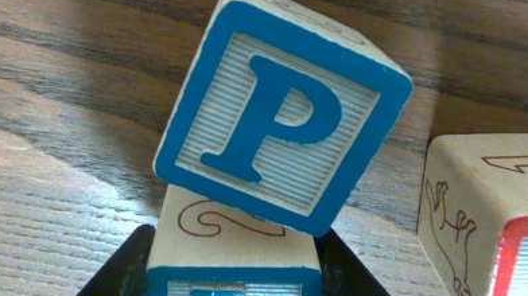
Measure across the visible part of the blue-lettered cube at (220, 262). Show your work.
Physical span ≈ 2.8 cm
Opposite edges: (148, 262), (318, 262)
Apparent span = 318 - 148 = 170 px
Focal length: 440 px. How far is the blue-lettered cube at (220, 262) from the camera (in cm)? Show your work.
Depth = focal length · physical span / apparent span = 440 · 2.8 / 170 = 7.2 cm
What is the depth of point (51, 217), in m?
0.107
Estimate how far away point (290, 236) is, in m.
0.077
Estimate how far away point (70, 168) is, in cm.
10.2
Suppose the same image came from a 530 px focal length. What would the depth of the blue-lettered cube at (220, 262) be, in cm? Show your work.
Depth = focal length · physical span / apparent span = 530 · 2.8 / 170 = 8.7 cm
